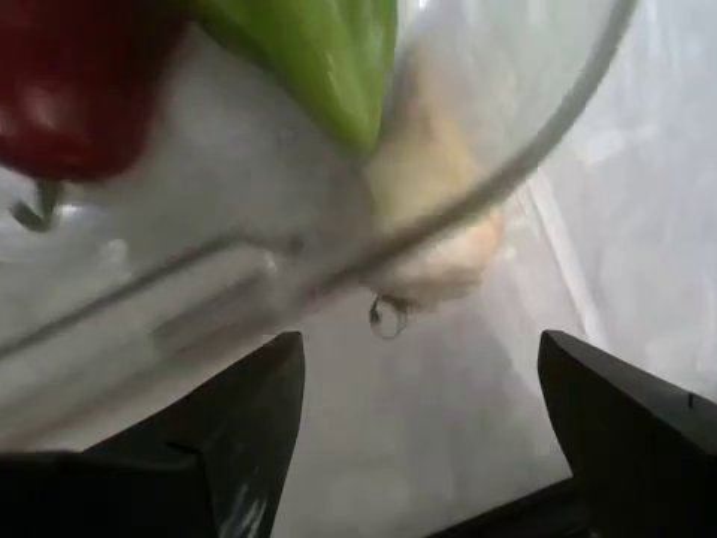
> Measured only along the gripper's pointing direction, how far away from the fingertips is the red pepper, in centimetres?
Around 4.8 centimeters
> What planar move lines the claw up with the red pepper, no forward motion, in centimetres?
Left by 9.6 centimeters, up by 6.4 centimeters
